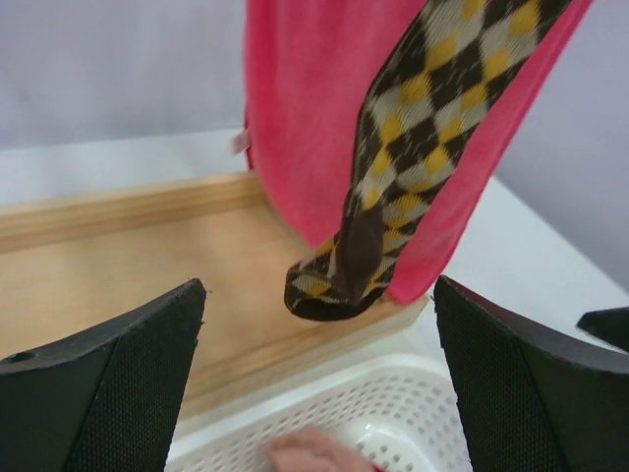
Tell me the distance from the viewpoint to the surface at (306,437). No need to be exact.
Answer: 27 cm
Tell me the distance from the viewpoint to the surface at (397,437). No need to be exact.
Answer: 33 cm
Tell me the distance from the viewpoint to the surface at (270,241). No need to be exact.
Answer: 46 cm
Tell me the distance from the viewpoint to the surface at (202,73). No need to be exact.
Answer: 56 cm
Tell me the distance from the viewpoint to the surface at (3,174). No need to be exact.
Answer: 45 cm
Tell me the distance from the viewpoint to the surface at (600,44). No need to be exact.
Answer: 55 cm
